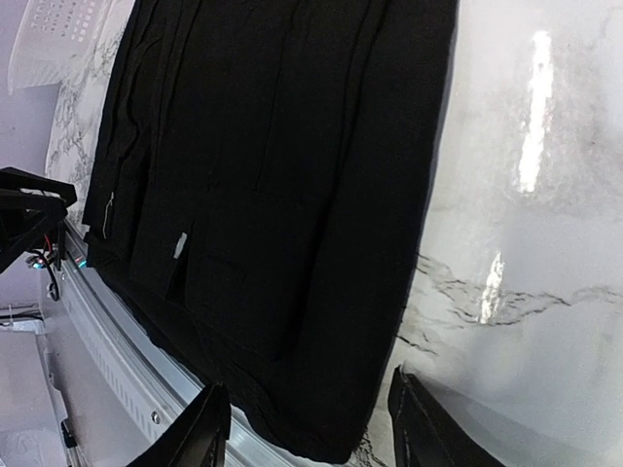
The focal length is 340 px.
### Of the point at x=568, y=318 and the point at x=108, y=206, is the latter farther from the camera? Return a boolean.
true

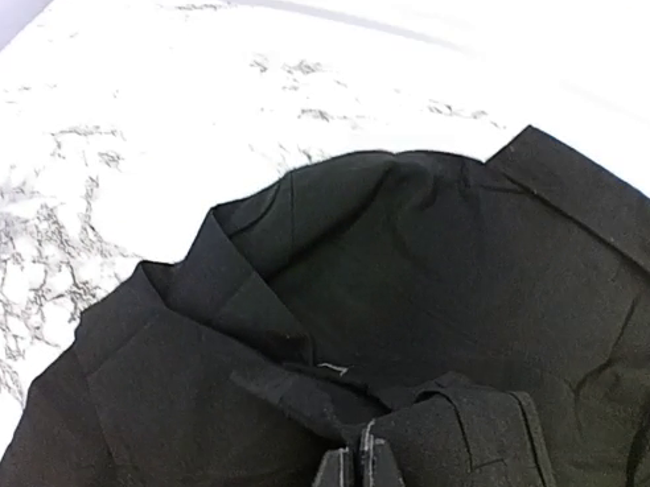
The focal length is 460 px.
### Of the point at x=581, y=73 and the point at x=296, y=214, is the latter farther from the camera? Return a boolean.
false

